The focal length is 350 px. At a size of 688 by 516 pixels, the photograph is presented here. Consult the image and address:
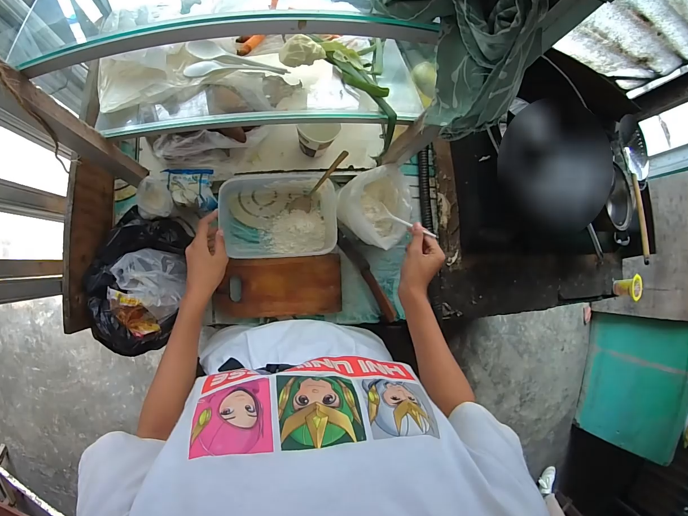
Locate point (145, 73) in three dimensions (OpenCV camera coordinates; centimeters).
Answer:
(-28.1, -28.4, 40.6)

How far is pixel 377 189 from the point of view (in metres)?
0.620

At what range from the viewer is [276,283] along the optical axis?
0.625m

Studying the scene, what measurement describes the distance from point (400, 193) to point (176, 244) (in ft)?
1.283

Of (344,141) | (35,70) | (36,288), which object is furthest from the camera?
(344,141)

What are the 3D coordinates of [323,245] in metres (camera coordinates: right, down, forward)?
(-0.037, -0.024, 0.638)

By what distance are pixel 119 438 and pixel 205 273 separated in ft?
0.866

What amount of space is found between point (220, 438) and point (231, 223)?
0.465m

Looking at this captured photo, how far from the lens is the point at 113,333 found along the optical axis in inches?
17.36

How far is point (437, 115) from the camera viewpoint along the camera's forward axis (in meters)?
0.276

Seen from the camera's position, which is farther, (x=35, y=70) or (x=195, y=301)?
(x=195, y=301)

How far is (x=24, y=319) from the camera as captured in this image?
1.099 m

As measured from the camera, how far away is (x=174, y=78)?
39.9cm

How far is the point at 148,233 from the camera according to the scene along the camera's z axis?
0.500m

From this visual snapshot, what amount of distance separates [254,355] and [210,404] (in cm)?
17.7

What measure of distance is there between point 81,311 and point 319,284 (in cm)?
42.8

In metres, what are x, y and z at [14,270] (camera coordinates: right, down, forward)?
(-0.545, 0.025, 0.387)

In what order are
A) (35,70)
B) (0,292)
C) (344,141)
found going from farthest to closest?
(344,141)
(0,292)
(35,70)

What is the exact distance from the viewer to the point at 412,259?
0.522 metres

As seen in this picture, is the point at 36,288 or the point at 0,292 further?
the point at 36,288

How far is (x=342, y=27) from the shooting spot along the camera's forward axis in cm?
24.7

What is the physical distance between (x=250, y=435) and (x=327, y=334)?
25.2 cm

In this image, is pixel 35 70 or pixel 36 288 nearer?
pixel 35 70
